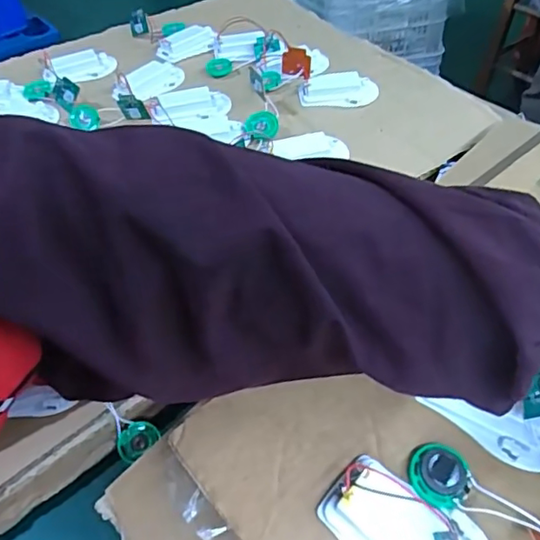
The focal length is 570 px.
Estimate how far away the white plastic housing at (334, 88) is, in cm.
57.9
